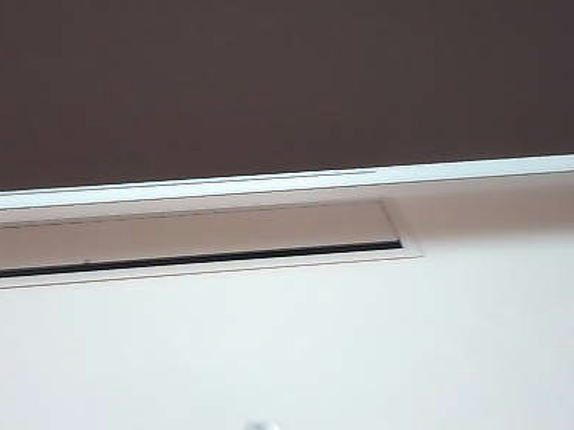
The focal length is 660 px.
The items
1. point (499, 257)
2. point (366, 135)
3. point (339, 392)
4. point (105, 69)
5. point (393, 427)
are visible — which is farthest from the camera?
point (366, 135)

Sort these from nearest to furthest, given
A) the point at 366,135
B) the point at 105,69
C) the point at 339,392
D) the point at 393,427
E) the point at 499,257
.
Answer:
the point at 393,427 → the point at 339,392 → the point at 499,257 → the point at 105,69 → the point at 366,135

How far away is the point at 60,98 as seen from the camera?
577mm

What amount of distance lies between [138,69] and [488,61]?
12.21 inches

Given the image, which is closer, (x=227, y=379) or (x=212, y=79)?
(x=227, y=379)

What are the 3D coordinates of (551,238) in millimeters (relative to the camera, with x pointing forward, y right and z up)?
(524, 211, -19)

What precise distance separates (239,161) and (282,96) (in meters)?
0.075

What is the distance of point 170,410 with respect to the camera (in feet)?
1.195

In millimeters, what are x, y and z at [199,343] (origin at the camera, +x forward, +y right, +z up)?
(418, -54, -80)

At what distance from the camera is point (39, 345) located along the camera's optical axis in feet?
1.399

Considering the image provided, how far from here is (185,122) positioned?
0.594 metres

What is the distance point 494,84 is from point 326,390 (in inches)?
14.00

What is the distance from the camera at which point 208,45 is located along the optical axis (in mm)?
565

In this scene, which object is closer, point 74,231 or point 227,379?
point 227,379

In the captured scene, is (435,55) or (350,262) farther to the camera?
(435,55)

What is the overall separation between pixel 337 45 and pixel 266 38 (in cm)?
6.2

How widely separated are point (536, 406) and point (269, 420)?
142 mm

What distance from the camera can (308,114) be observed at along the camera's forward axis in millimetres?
599

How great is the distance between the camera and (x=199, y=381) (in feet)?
1.263

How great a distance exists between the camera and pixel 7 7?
1.776 ft

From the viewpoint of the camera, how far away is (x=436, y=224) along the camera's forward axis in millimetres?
555

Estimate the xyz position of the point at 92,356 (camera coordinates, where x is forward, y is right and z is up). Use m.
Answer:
(0.412, -0.119, -0.087)

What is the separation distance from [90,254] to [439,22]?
13.91 inches
